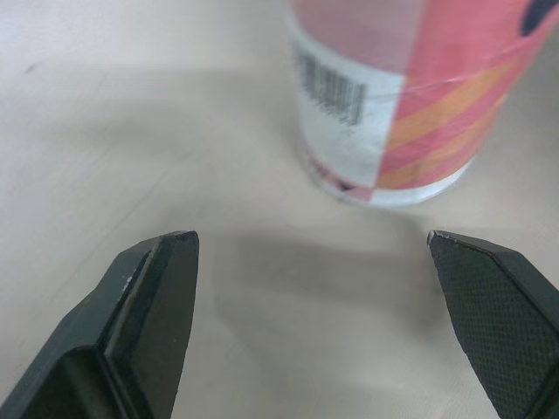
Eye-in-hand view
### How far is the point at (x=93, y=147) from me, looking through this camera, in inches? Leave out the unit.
5.2

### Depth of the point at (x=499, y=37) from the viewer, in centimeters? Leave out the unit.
5.8

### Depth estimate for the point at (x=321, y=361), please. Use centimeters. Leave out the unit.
9.2

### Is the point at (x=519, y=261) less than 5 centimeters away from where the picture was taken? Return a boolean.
False

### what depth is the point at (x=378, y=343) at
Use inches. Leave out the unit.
3.7

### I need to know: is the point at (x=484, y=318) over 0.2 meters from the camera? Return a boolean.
False

